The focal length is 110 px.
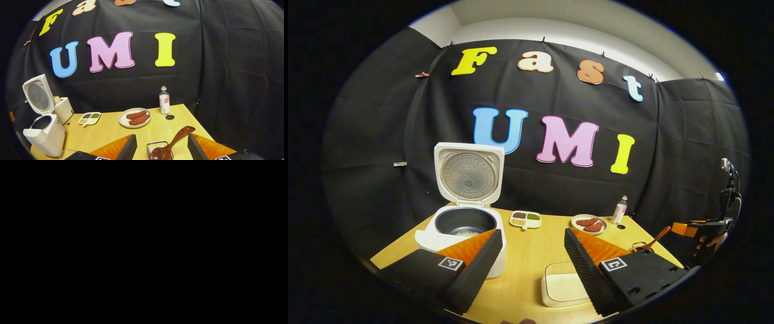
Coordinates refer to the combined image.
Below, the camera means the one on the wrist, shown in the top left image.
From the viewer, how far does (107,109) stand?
2.728 ft

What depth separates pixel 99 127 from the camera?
55.2 cm

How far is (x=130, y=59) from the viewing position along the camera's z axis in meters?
0.79

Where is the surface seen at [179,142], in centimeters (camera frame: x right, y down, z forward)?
(15.4, 30.8, 36.3)

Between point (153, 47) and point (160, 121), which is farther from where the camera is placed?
point (153, 47)

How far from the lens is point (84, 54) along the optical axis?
2.389 feet

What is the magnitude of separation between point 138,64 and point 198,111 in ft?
2.57

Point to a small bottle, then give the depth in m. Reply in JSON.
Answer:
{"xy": [164, 101], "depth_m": 0.605}

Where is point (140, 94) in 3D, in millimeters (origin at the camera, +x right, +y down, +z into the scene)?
(-12, 134, 843)

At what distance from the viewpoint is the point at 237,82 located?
523mm

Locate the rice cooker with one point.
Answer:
(45, 129)

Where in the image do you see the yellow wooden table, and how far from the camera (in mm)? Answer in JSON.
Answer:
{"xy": [109, 131], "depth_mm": 512}

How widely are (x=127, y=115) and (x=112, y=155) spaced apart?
60.2 centimetres

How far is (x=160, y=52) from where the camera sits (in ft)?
2.65

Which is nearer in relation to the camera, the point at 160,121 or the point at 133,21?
the point at 160,121

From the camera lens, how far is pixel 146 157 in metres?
0.31

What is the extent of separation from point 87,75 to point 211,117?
3.770ft

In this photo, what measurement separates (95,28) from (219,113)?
4.300ft

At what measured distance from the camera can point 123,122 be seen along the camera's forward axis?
0.58m

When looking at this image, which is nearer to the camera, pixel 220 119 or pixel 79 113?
pixel 220 119

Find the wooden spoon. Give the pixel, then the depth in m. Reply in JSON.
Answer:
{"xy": [169, 146], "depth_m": 0.239}
